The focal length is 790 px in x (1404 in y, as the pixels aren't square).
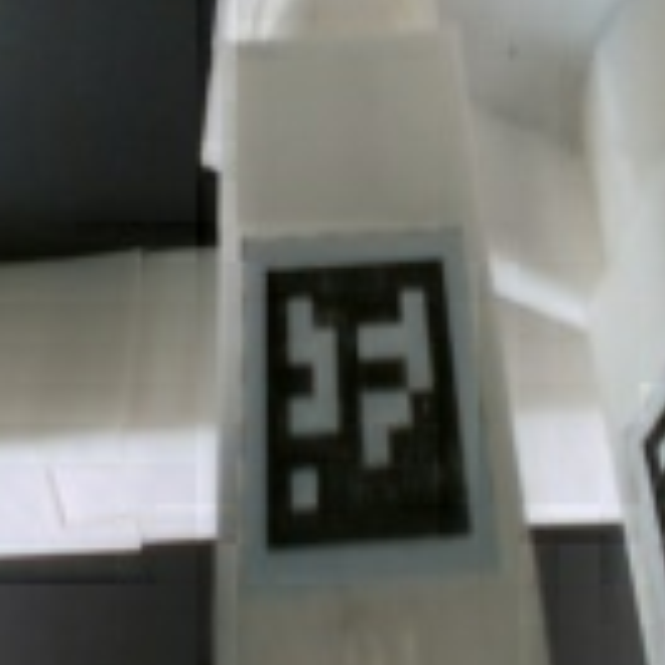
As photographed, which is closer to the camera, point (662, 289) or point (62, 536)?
point (662, 289)

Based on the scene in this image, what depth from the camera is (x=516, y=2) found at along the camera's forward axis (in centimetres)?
15.1

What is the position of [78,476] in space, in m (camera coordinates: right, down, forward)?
(-0.052, 0.016, 0.162)

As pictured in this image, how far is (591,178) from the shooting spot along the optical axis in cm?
15.7

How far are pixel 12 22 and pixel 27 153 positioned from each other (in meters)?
0.018

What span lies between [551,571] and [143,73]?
0.459 ft

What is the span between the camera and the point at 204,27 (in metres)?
0.154

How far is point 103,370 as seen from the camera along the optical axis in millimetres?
165

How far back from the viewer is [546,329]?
0.539 feet

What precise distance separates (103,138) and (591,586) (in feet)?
0.506

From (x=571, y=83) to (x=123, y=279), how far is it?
0.318 feet

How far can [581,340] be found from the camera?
0.537ft

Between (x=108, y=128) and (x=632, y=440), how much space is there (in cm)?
10.6

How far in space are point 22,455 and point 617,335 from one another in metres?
0.114

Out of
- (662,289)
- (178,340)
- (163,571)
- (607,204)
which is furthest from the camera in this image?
(163,571)

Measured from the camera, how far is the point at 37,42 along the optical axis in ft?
0.510

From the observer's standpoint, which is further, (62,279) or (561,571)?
(561,571)

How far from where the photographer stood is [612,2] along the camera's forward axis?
151 millimetres

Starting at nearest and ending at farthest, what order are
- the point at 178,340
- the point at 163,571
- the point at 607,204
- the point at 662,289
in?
1. the point at 662,289
2. the point at 607,204
3. the point at 178,340
4. the point at 163,571

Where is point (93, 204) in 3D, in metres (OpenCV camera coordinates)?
(-0.052, -0.016, 0.172)

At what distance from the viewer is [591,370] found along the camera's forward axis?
0.161m

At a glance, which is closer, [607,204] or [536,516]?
[607,204]

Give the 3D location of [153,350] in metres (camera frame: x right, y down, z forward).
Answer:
(-0.038, 0.002, 0.167)
